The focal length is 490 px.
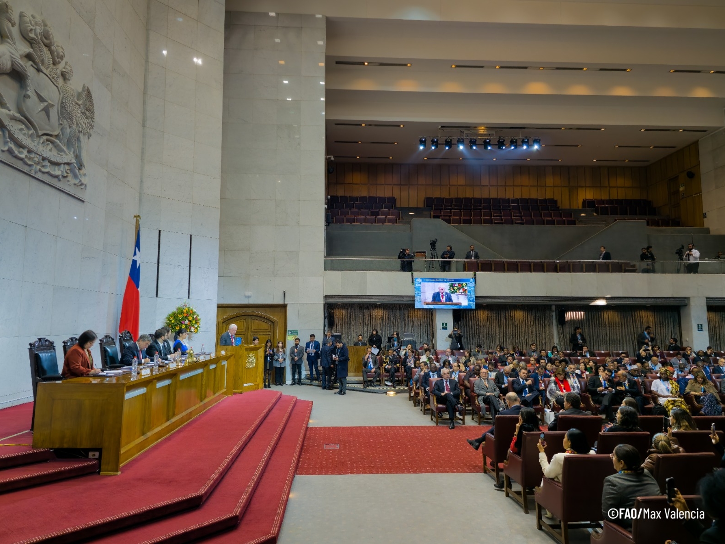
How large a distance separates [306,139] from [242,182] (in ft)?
8.43

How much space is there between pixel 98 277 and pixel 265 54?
1041cm

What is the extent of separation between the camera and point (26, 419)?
593 cm

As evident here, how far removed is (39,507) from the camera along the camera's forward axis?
143 inches

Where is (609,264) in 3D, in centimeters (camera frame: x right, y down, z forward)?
(874, -28, 1741)

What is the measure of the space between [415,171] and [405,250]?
10.2 meters

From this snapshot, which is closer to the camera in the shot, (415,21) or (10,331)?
(10,331)

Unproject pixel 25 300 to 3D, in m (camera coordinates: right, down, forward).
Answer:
(-4.98, 0.42, 7.28)

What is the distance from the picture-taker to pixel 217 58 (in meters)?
13.8

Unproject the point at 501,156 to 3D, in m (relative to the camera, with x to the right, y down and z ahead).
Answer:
(7.18, -5.94, 25.36)

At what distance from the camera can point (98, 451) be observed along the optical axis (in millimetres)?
4551

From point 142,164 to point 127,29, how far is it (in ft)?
9.81

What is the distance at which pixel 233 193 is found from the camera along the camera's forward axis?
1606cm

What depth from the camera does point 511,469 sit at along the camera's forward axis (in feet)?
17.2

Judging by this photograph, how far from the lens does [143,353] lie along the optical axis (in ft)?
26.3

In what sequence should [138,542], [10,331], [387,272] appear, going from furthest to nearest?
[387,272], [10,331], [138,542]

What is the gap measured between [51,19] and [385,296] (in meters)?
11.5

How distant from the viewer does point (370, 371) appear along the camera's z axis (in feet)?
46.4

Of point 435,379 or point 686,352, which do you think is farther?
point 686,352

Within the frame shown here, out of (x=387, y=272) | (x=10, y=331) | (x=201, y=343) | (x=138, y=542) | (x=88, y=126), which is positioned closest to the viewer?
(x=138, y=542)

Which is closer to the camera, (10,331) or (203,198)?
(10,331)

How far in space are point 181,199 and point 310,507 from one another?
972 centimetres

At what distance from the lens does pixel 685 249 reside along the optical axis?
66.1 feet
